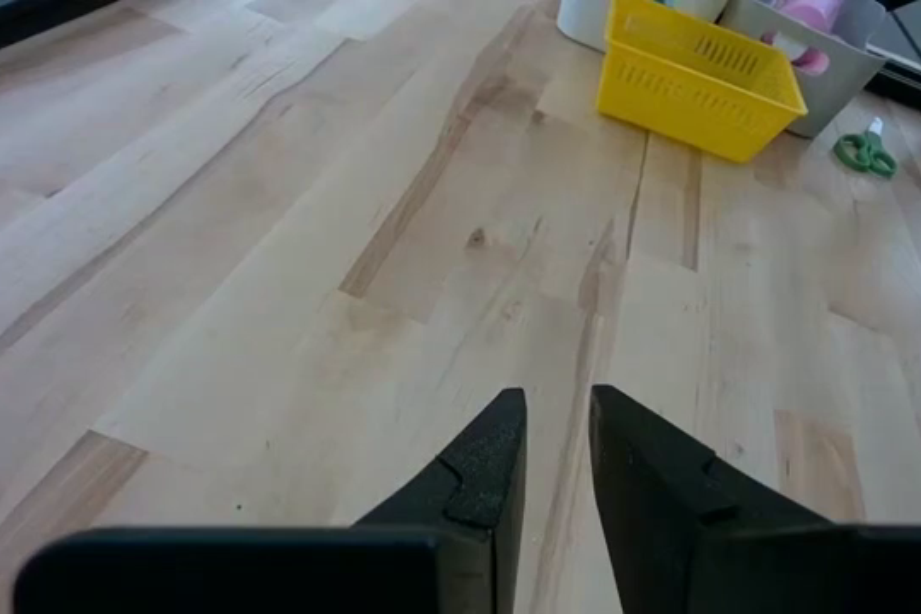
the yellow tray at 698,82 relative offset (hand frame): Right by 121 millimetres / up by 75 millimetres / forward by 317 millimetres
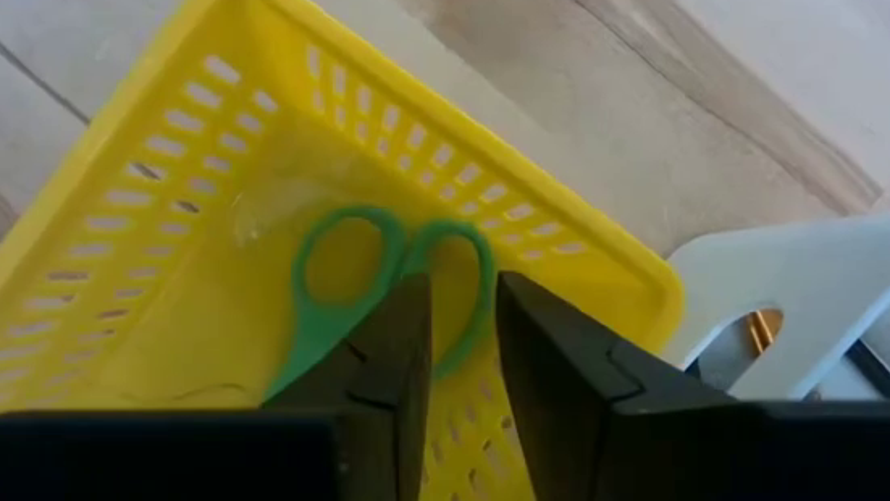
the green scissors at 327,320 relative offset (hand frame): Left by 39 millimetres / down by 30 millimetres / forward by 39 millimetres
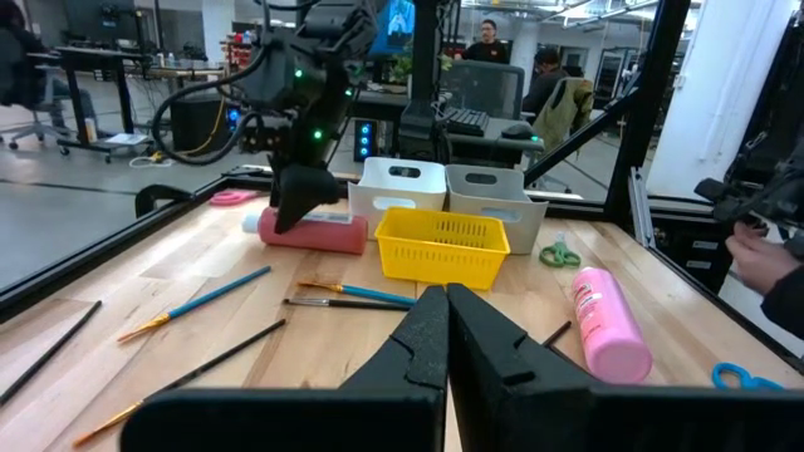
the pink paint bottle at 618,355 relative offset (hand frame): Right by 160 millimetres / down by 151 millimetres / forward by 175 millimetres
